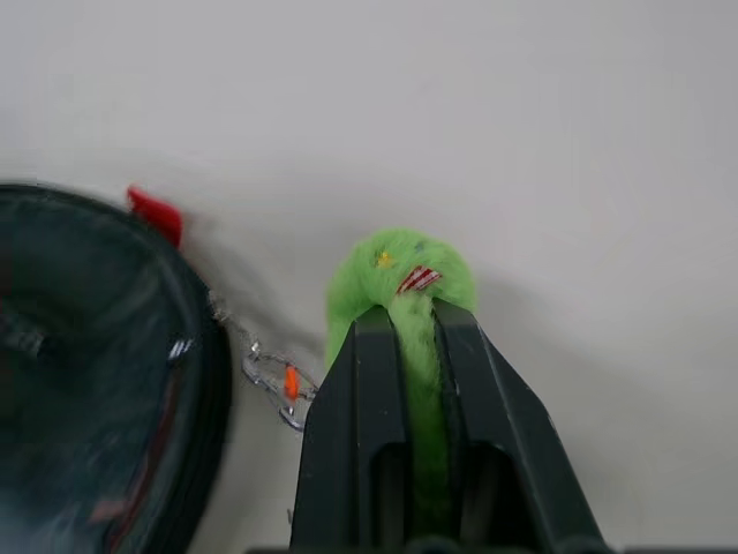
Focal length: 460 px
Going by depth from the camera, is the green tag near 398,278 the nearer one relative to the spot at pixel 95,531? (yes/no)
Yes.
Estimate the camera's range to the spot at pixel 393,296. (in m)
0.087
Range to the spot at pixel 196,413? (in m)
0.124
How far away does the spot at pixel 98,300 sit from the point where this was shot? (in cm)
14.7
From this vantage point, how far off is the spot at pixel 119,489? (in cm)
11.7
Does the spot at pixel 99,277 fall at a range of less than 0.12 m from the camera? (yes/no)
No.
